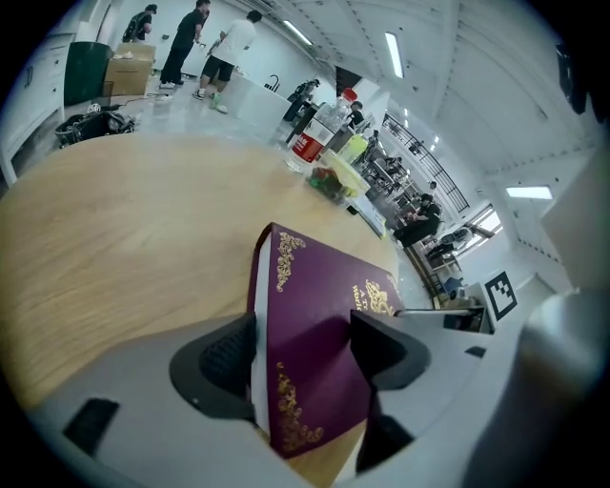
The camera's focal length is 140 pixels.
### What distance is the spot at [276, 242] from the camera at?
11.2 centimeters

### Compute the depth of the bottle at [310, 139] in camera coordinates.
27.8 centimeters

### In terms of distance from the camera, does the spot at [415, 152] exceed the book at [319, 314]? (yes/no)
yes

